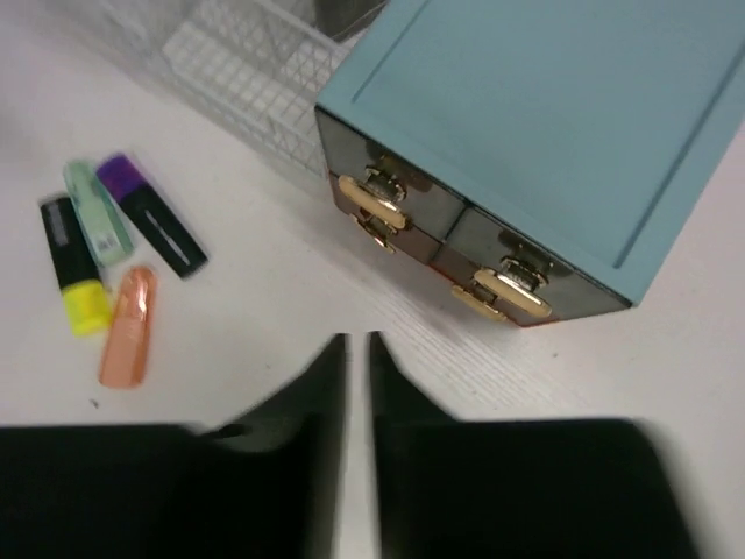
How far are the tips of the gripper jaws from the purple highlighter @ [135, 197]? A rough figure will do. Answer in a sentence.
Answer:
Distance is 0.26 m.
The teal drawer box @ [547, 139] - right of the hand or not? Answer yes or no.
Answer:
yes
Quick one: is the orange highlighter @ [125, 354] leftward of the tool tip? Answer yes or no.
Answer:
yes
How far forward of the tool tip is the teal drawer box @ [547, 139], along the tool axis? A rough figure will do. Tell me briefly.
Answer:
0.10 m ahead.
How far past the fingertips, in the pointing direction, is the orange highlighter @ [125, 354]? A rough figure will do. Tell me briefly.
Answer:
0.08 m more.
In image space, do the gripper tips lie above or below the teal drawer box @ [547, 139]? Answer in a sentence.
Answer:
The gripper tips appear below the teal drawer box @ [547, 139] in the picture.
